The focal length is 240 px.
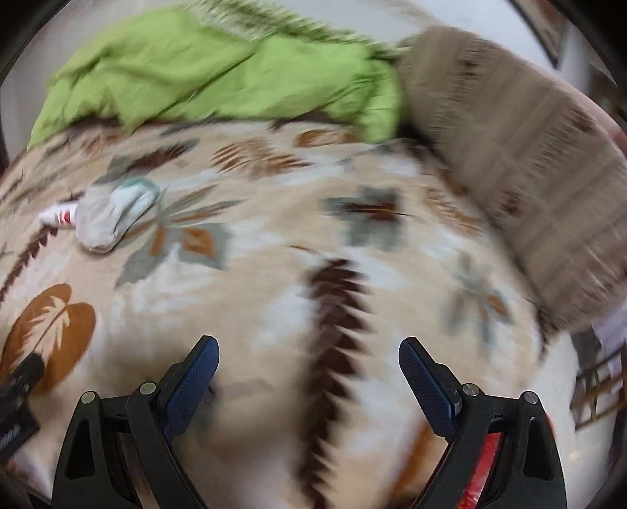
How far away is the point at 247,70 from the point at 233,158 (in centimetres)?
30.0

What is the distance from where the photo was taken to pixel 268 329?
17.9cm

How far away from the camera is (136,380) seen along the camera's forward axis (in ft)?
0.41

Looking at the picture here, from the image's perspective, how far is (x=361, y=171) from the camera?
0.38 meters

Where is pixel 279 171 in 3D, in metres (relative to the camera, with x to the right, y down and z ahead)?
(-0.044, -0.144, 0.328)

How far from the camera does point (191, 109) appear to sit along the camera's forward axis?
399 mm

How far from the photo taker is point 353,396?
0.16m

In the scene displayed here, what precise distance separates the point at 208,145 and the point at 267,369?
1.216 ft

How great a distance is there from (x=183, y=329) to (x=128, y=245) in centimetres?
12.0

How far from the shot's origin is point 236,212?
0.26 m

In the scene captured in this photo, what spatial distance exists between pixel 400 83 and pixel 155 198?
65.0cm

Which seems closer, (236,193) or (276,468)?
(276,468)

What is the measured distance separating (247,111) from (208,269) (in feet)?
1.39

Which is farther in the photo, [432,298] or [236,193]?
[236,193]

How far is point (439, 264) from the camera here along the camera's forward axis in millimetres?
273

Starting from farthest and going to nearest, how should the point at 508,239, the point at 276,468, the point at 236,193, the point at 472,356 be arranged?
the point at 508,239 > the point at 236,193 > the point at 472,356 > the point at 276,468

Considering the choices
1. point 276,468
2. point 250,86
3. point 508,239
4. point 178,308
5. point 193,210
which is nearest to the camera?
point 276,468

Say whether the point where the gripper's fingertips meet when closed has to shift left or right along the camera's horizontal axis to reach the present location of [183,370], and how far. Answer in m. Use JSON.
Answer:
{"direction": "left", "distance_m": 0.050}

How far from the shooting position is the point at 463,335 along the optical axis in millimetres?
209

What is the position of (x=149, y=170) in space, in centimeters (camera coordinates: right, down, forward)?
(-23.4, -14.7, 27.5)

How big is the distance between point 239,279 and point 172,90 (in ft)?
1.51

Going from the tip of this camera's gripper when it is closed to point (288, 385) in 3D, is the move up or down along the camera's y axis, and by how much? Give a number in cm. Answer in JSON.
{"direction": "down", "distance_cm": 4.4}

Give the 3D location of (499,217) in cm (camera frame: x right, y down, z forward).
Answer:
(39.6, -11.0, 37.7)

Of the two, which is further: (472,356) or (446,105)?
(446,105)

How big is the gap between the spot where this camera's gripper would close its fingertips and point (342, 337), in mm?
65

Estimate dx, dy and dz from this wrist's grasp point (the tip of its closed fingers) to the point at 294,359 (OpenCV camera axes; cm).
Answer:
(-1.2, 2.9, 3.8)

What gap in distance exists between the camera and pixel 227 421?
0.13 metres
